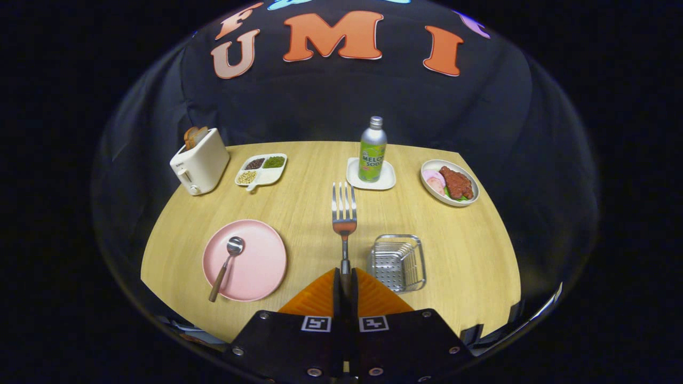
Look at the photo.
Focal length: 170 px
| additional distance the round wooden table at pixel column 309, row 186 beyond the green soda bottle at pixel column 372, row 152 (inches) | 3.2 |
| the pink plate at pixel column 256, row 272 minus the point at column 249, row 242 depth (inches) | -1.7 |
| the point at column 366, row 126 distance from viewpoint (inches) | 25.3 |
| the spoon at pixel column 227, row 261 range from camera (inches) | 11.1 |
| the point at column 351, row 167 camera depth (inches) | 20.2 |
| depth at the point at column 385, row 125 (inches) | 24.8 |
